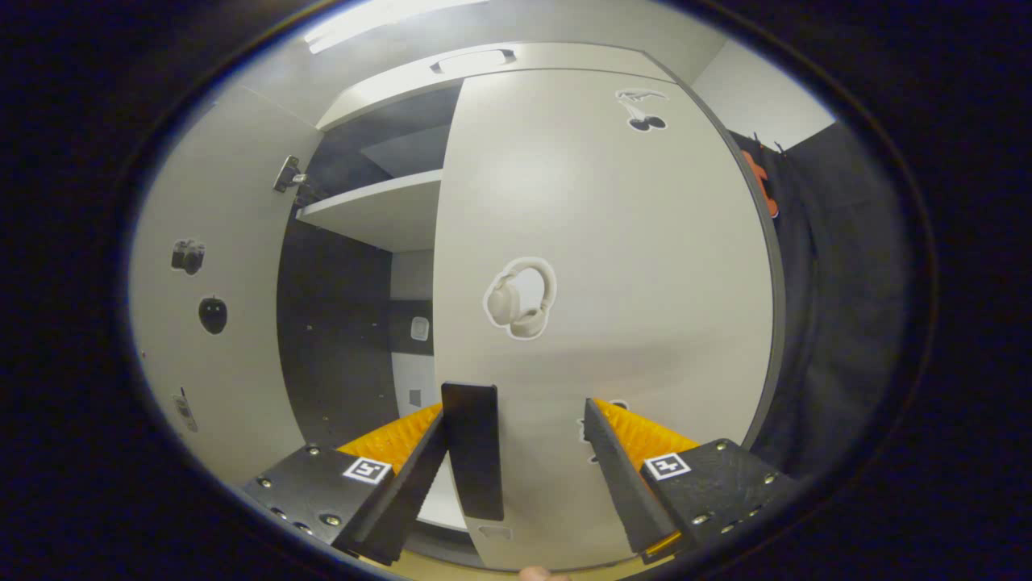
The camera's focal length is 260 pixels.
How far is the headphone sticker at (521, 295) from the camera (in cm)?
15.2
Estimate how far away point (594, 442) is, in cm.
11.6
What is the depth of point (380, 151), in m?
0.325
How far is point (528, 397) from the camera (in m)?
0.142
